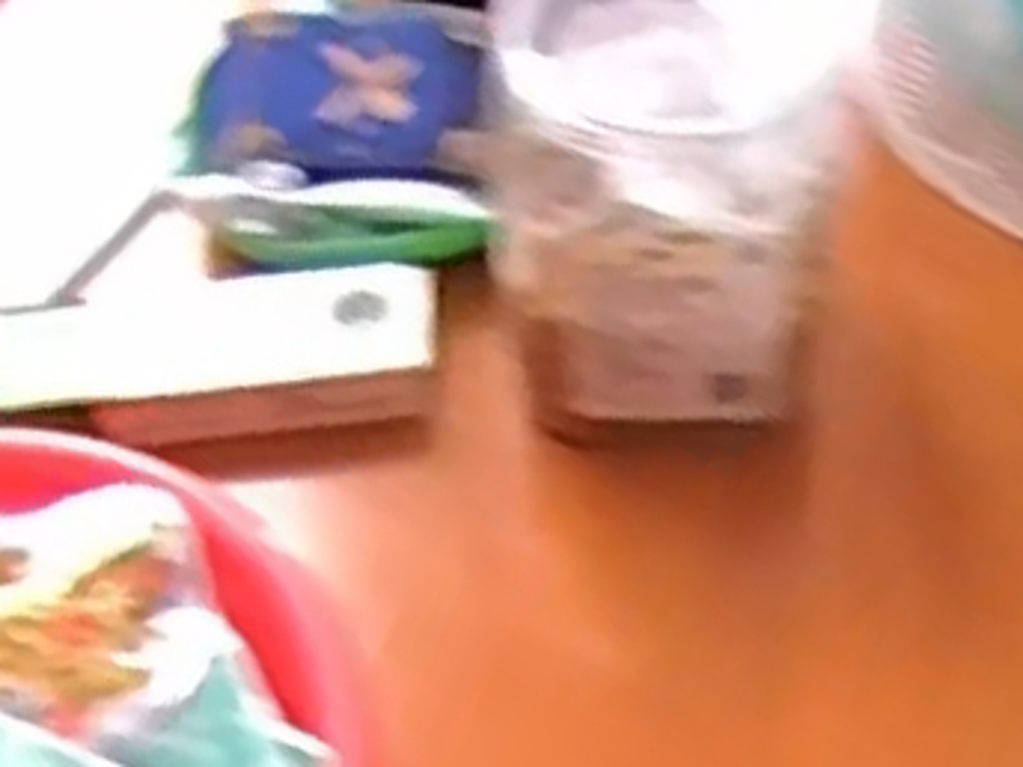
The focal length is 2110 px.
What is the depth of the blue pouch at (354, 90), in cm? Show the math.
Edge pixels: (196, 90), (480, 90)
Real size: about 10.3 cm
Apparent size = 480 - 196 = 284 px
Depth = focal length * real size / apparent size = 2110 * 10.3 / 284 = 76.5 cm
